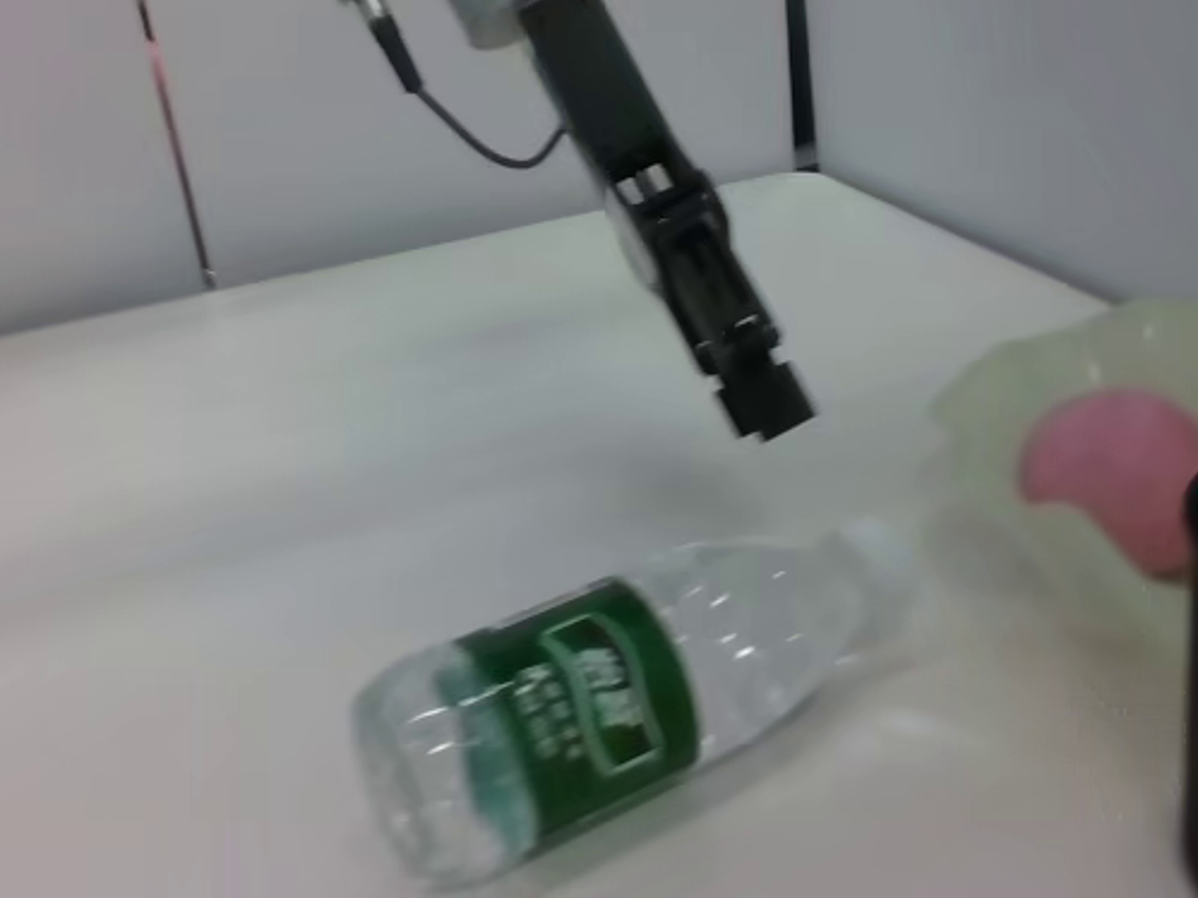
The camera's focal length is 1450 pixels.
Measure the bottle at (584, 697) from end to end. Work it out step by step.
Physical span: about 17.8 cm
Endpoints: (375, 806), (897, 537)
Span in the image = sqrt((897 - 375)^2 + (806 - 537)^2) = 587 px
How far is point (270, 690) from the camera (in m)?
0.495
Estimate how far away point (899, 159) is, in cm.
90.0
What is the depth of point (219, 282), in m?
0.919
